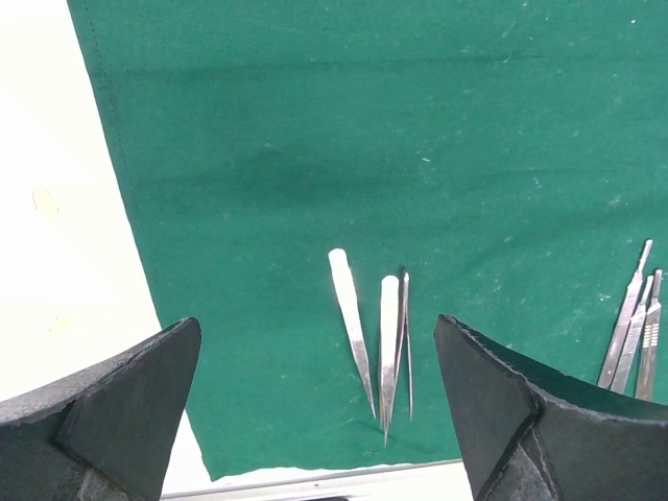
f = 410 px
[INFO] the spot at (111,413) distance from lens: 8.8 cm
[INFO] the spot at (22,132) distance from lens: 20.0 cm
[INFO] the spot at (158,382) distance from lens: 11.2 cm
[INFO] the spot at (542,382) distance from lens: 8.4 cm
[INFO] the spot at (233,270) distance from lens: 24.1 cm
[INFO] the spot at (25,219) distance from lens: 22.0 cm
